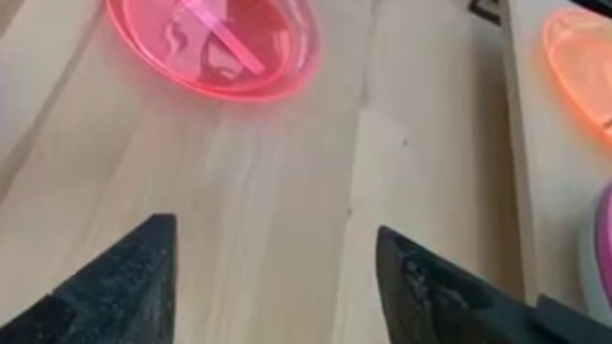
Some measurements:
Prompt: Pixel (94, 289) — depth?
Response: Looks like 7.4 cm.

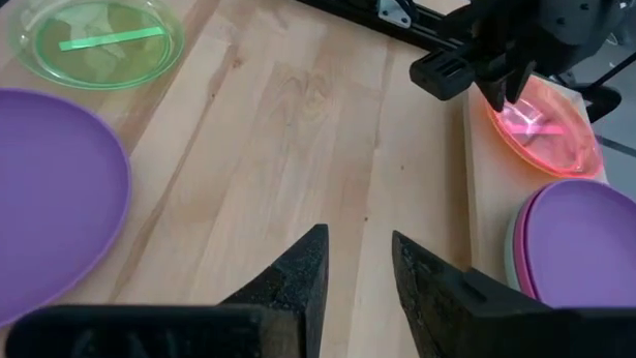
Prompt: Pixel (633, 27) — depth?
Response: Looks like 267.0 cm.

